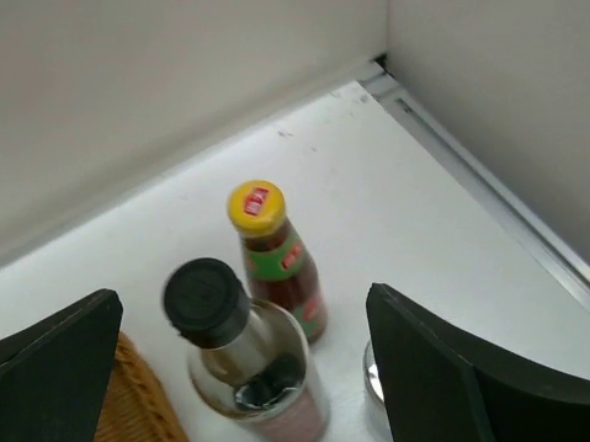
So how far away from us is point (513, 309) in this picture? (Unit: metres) 0.416 metres.
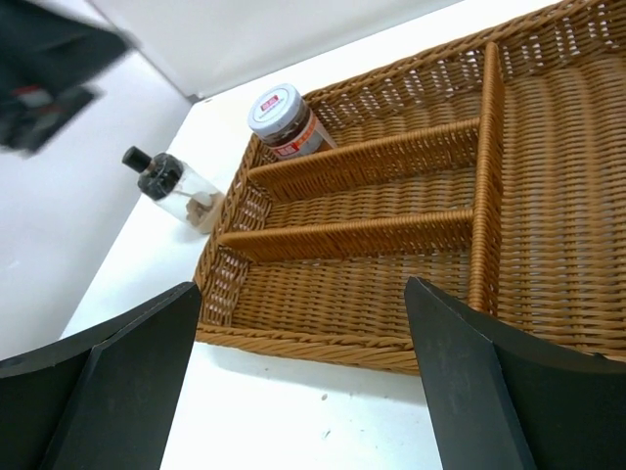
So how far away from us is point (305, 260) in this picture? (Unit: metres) 0.383 metres.
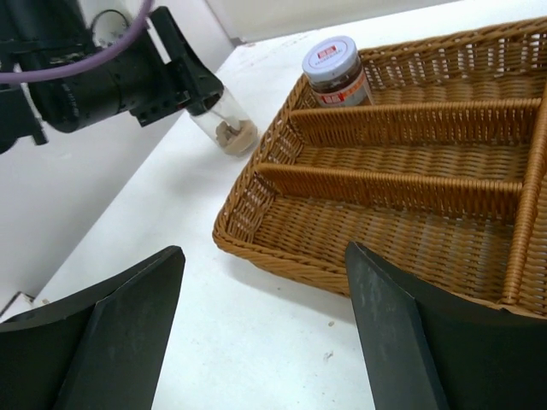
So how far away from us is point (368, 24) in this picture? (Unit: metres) 0.563 metres.
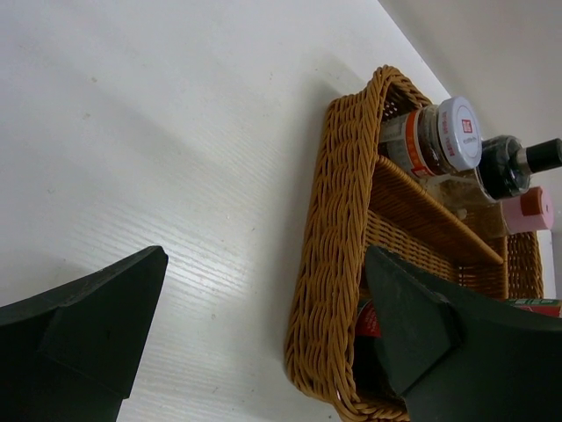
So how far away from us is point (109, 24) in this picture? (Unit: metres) 0.215 metres.
